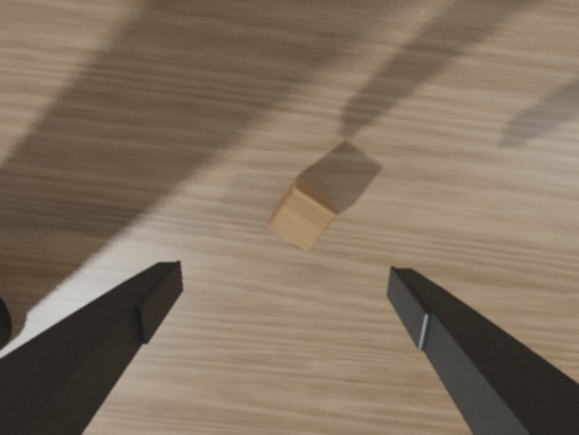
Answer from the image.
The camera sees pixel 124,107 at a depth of 6.4 inches.
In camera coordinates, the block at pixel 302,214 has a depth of 5.9 inches.
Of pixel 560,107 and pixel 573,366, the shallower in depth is pixel 560,107.
